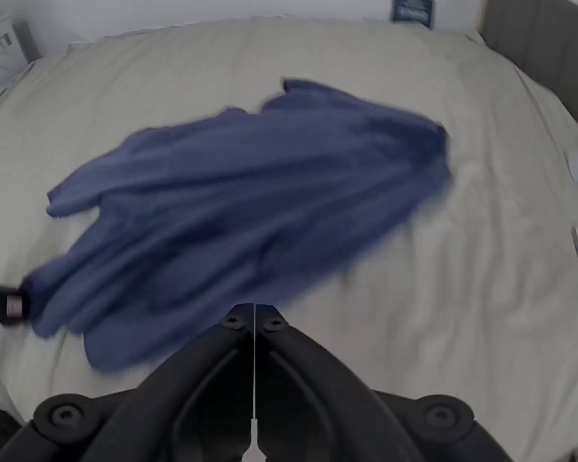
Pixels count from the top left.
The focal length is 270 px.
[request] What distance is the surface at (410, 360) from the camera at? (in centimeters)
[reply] 20.1 cm or so.
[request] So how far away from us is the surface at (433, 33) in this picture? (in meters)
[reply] Its depth is about 0.655 m.
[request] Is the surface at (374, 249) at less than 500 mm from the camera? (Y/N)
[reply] Y.
